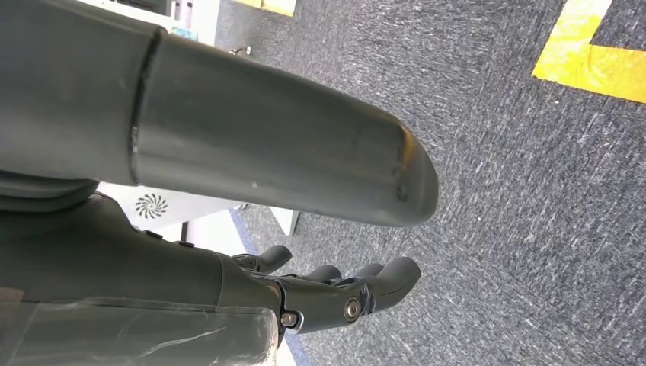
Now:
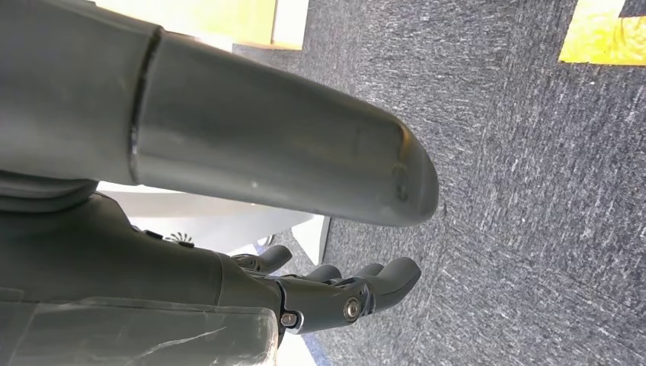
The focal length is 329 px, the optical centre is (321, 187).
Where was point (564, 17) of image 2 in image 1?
[543, 33]
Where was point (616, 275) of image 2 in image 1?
[547, 277]
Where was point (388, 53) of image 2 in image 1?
[377, 37]
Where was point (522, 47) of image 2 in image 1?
[502, 55]
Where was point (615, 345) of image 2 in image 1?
[536, 334]
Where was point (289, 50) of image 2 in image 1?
[280, 15]
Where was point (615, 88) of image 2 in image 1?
[575, 110]
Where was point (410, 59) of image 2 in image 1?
[398, 47]
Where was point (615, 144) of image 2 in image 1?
[566, 162]
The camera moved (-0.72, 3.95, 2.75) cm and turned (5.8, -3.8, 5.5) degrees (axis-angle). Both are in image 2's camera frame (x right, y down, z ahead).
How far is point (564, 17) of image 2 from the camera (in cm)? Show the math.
Same point in image 1: (543, 33)
Lens distortion: small
Corrected for the turn = (543, 33) rotated by (-5.8, 3.8, -5.5) degrees = (551, 45)
Shift in y = 45 - 17 = 28 px
Pixels from centre = 45 - 187 = -142 px
Depth = (focal length * move down - pixels from centre * move ahead) / shift = (329 * 3.95 - (-142) * 2.75) / 28 = (1299.55 - (-390.5)) / 28 = 1690.05 / 28 = 60.4 cm
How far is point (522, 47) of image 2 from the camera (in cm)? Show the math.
Same point in image 1: (502, 55)
Lens distortion: small
Corrected for the turn = (502, 55) rotated by (-5.8, 3.8, -5.5) degrees = (512, 71)
Shift in y = 71 - 47 = 24 px
Pixels from centre = 71 - 187 = -116 px
Depth = (focal length * move down - pixels from centre * move ahead) / shift = (329 * 3.95 - (-116) * 2.75) / 24 = (1299.55 - (-319)) / 24 = 1618.55 / 24 = 67.4 cm
